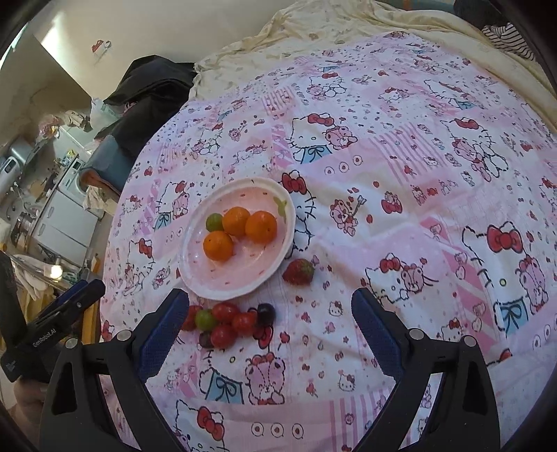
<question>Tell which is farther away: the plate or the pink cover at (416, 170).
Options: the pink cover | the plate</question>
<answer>the plate</answer>
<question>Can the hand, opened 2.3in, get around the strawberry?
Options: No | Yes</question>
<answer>Yes</answer>
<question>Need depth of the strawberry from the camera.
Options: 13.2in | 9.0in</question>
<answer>9.0in</answer>
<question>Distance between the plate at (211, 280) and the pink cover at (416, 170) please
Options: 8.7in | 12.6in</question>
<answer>12.6in</answer>
